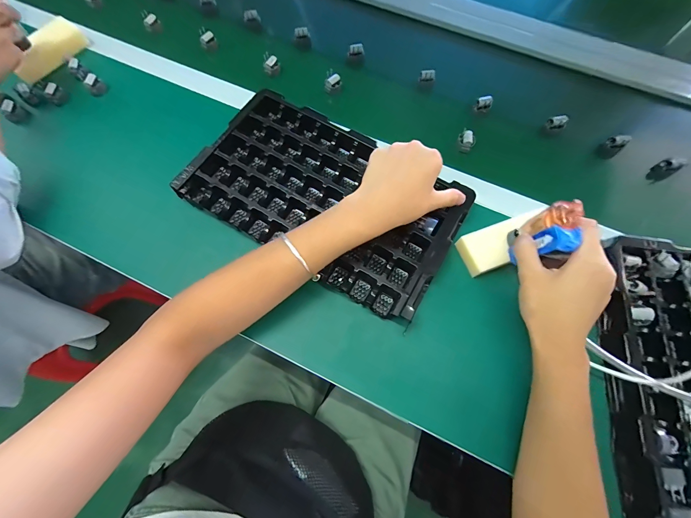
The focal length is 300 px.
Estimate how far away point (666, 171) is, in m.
0.439
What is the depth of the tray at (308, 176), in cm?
40.0
